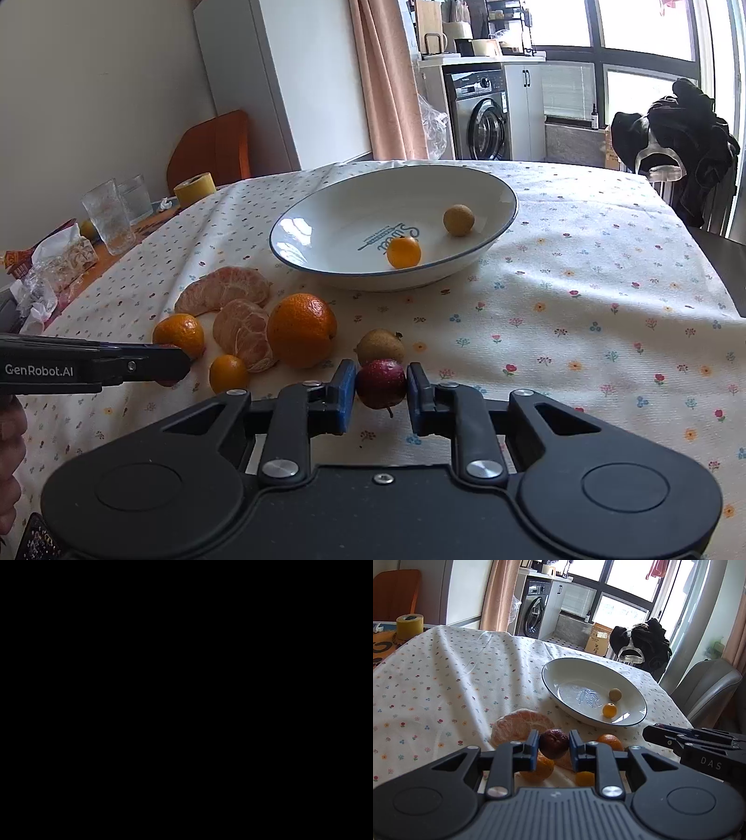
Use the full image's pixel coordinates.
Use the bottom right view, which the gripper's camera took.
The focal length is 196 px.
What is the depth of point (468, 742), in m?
0.223
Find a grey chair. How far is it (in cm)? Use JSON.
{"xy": [707, 686], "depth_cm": 92.0}
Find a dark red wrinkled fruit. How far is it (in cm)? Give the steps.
Location: (554, 743)
Endpoints: (553, 759), (554, 728)
Span in pixels = √((554 - 553)² + (759 - 728)²) = 31 px
Actual span ≈ 2.2 cm
Depth = focal length · actual span / span in pixels = 196 · 2.2 / 31 = 13.9 cm
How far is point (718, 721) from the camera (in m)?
1.004
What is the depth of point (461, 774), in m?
0.064
